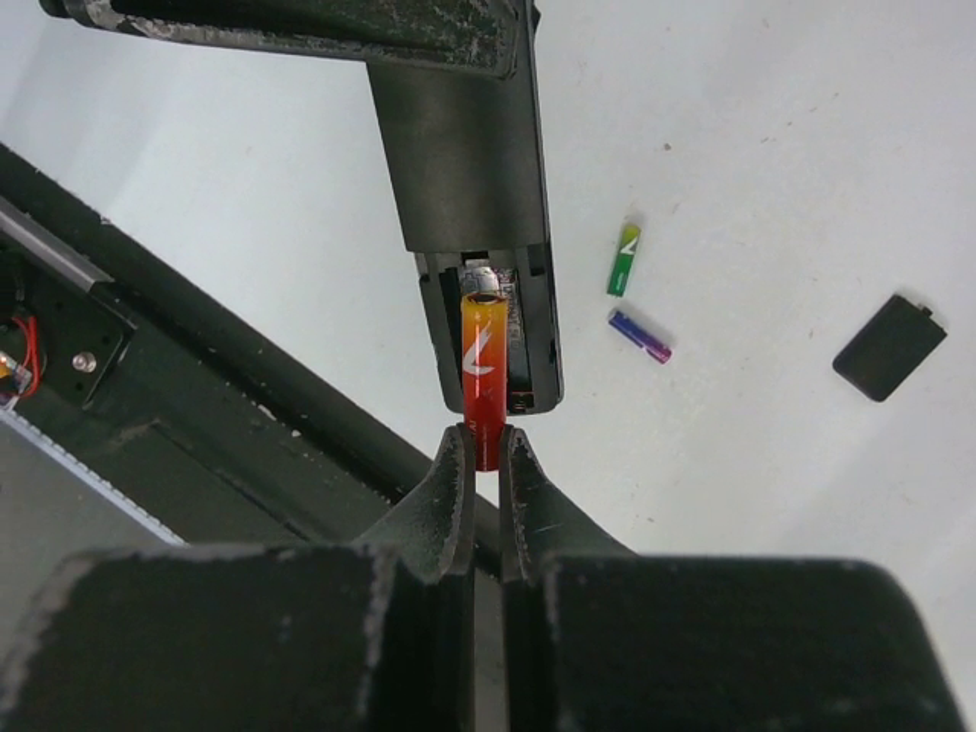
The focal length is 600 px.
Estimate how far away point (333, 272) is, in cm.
39.2
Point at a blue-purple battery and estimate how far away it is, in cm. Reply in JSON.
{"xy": [621, 324], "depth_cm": 36.7}
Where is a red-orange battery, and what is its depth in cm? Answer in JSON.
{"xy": [482, 311], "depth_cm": 13.1}
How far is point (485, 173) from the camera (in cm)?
14.3
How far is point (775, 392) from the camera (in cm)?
36.9
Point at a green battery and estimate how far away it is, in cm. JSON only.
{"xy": [629, 244], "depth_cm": 35.8}
